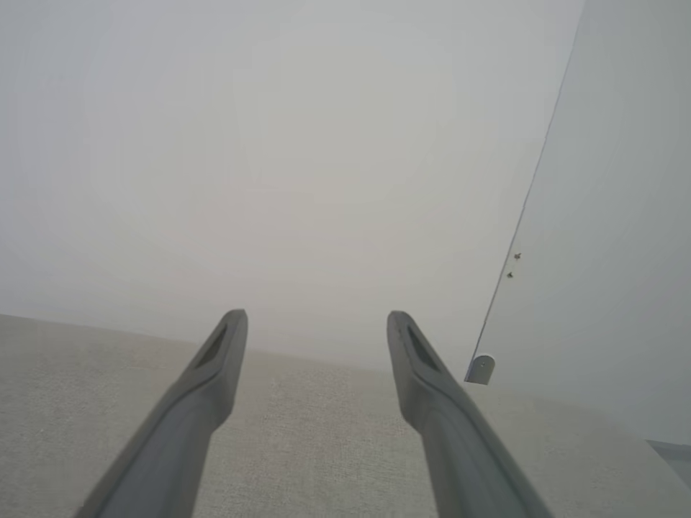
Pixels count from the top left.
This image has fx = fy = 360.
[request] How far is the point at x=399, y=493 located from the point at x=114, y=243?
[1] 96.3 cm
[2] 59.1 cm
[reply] 2
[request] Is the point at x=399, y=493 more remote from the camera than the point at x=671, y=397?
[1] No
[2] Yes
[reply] 1
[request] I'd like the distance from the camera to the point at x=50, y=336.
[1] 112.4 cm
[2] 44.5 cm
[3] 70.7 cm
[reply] 2
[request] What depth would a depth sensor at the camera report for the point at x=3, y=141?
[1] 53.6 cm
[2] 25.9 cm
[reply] 1
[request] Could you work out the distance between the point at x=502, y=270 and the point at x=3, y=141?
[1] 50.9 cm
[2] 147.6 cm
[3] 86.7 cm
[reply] 3
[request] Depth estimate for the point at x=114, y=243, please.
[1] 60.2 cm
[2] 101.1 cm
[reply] 1
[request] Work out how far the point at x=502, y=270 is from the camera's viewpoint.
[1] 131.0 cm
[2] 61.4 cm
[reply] 2
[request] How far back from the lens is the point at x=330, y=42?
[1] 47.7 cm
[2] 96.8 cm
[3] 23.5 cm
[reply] 1
